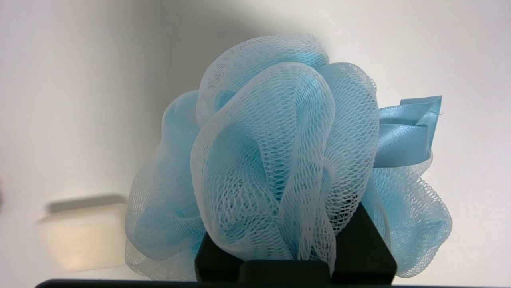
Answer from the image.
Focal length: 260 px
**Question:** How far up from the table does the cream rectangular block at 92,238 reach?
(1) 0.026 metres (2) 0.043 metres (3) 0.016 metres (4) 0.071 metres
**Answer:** (1)

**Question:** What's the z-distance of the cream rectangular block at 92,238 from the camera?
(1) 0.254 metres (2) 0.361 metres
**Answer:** (1)

